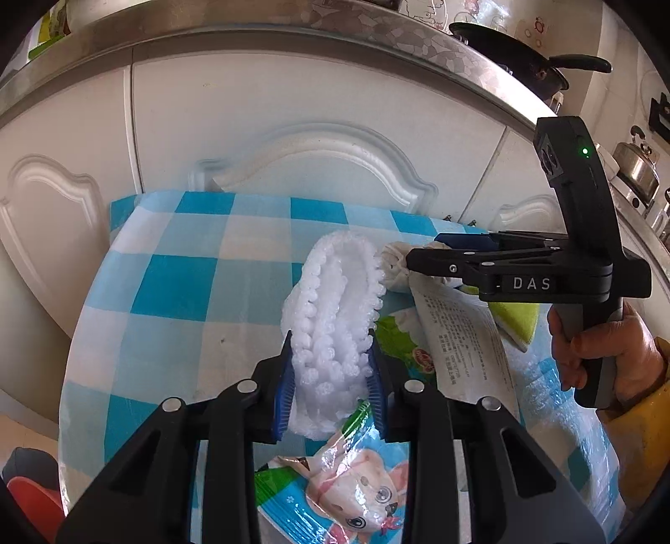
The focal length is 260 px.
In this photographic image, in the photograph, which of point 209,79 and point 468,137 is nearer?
point 209,79

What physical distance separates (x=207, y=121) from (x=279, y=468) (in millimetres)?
260

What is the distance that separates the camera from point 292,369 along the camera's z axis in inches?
3.55

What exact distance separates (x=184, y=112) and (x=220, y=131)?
0.04 m

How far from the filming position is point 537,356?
18.7cm

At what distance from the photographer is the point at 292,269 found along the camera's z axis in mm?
191

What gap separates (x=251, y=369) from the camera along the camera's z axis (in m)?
0.13

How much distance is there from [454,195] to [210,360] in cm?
32.6

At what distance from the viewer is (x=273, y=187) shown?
0.25m

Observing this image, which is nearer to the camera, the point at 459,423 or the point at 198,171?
the point at 459,423

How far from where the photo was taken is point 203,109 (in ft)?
0.57

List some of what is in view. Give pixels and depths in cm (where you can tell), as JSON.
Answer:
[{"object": "dark pan", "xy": [515, 58]}, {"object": "checked blue-and-white tablecloth", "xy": [176, 288], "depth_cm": 15.4}, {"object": "cartoon pig", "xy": [356, 493], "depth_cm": 8.4}, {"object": "white foam fruit net", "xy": [335, 317]}]

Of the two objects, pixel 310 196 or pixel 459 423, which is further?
pixel 310 196

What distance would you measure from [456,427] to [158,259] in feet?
0.69

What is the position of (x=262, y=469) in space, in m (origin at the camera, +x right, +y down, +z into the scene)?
(-0.030, 0.085, 0.084)

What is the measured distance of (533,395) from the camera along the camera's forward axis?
0.15 metres

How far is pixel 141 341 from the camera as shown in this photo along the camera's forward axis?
0.12m

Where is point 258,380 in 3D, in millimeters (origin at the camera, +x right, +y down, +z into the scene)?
(-25, 37, 80)
